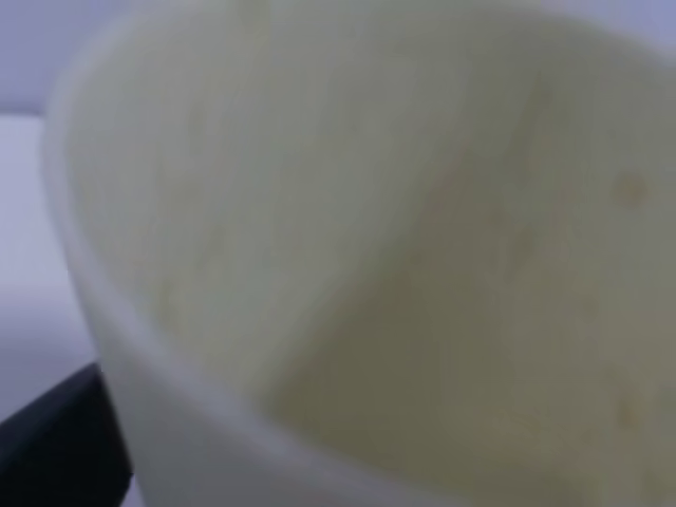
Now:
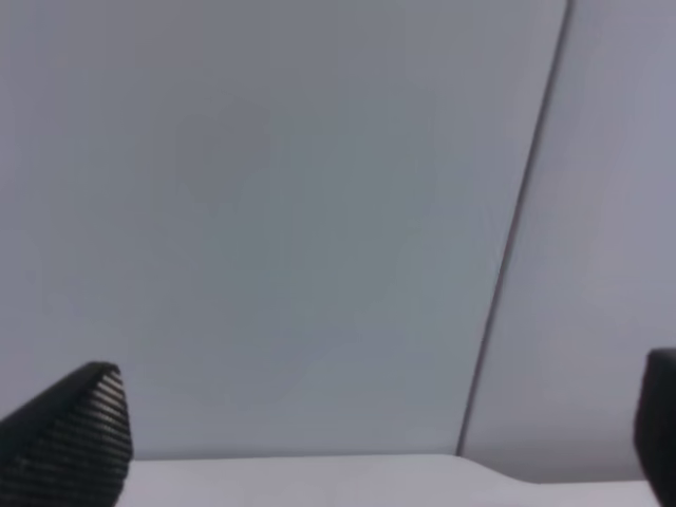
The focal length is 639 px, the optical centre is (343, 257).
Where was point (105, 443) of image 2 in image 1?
on the gripper
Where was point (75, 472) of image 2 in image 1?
on the gripper
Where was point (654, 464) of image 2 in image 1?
on the gripper
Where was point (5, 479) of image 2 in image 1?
on the gripper
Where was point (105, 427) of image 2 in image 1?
on the gripper
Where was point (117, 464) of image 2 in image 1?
on the gripper
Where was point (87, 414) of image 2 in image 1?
on the gripper
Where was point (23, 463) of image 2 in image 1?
on the gripper
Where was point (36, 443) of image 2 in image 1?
on the gripper
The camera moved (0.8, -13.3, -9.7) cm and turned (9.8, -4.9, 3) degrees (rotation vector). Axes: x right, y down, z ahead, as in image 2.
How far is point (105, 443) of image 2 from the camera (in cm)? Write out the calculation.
Match in image 1: it moves with the camera, so can't triangulate
Depth by eye ≈ 11.4 cm
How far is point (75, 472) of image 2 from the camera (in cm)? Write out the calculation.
Match in image 1: it moves with the camera, so can't triangulate
Depth by eye ≈ 10.4 cm
